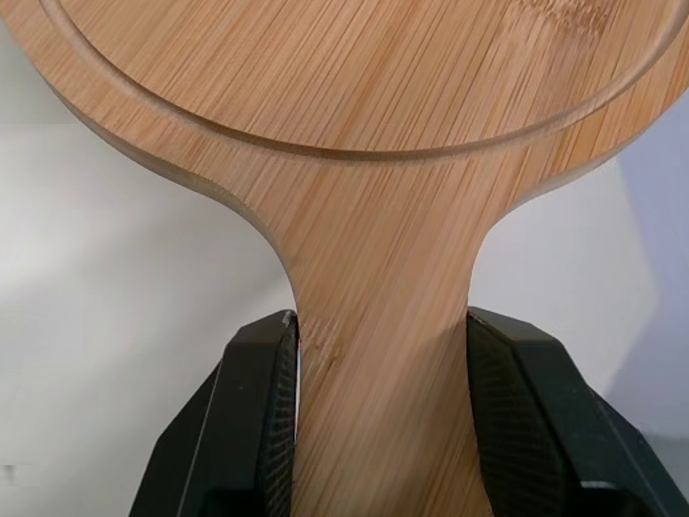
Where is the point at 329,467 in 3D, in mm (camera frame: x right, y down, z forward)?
(-2, 34, 85)

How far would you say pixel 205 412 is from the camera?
0.216ft

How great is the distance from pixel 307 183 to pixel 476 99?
0.134ft

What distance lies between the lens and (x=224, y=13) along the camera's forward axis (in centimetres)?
11.8

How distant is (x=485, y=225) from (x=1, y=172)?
0.605ft

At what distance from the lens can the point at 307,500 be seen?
0.08 m

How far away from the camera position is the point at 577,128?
110mm

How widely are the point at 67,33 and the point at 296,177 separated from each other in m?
0.06

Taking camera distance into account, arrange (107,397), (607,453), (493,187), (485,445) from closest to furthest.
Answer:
1. (607,453)
2. (485,445)
3. (493,187)
4. (107,397)

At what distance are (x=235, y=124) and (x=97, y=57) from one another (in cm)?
3.6

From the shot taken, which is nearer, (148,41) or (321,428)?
(321,428)

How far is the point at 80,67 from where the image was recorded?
0.373 feet

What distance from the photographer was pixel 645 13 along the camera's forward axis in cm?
12.2

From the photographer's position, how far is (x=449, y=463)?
86 millimetres

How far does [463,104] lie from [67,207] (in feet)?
0.55

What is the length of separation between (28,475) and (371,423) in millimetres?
166

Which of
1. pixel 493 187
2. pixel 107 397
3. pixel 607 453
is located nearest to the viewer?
pixel 607 453

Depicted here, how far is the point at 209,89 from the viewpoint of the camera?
11.1 centimetres

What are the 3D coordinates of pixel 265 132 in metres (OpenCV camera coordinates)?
(-0.016, -0.026, 0.108)

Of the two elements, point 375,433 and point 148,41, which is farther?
point 148,41

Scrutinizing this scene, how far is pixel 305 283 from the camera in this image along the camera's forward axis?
0.10 meters

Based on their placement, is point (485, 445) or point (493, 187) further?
point (493, 187)

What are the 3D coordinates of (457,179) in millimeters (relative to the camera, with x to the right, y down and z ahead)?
(22, -16, 105)
